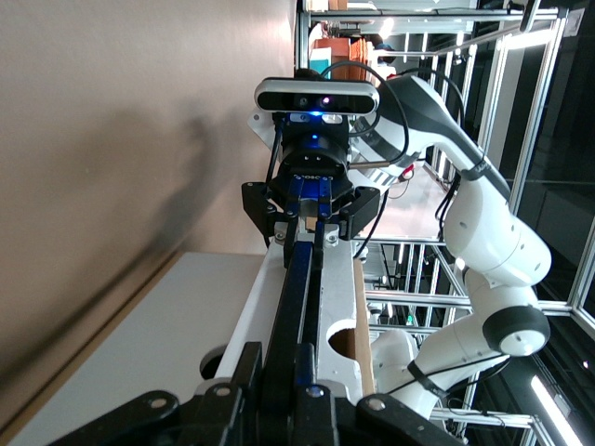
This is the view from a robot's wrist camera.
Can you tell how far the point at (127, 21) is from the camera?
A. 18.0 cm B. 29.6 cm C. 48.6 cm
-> B
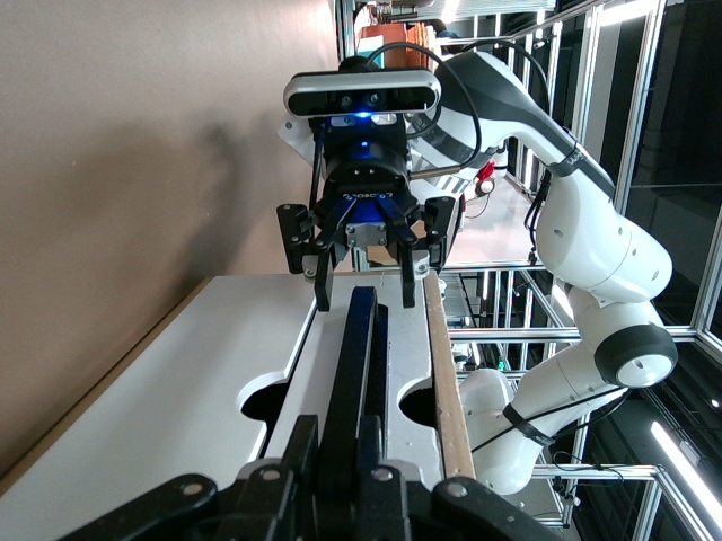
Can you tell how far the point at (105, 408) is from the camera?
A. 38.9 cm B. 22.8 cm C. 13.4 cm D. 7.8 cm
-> B
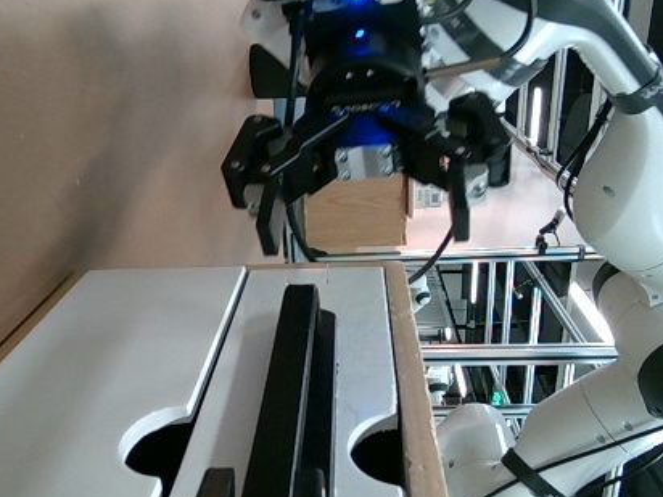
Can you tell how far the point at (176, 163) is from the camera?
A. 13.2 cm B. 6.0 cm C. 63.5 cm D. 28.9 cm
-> C
